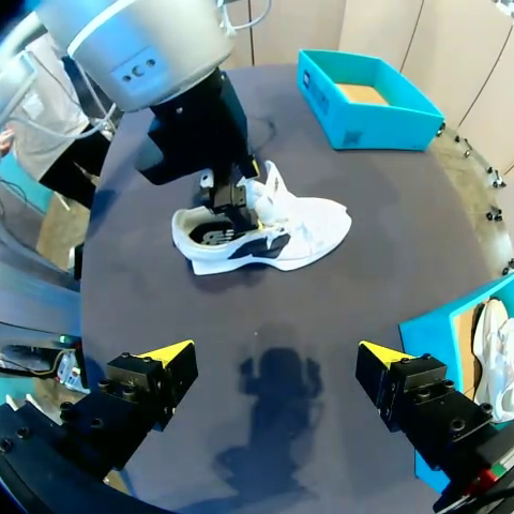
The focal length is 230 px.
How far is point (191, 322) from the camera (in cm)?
35.7
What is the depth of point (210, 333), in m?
0.35
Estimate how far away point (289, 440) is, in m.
0.29
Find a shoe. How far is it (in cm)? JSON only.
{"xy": [299, 230], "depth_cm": 33.6}
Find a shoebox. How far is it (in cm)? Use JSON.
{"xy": [367, 107], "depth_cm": 35.3}
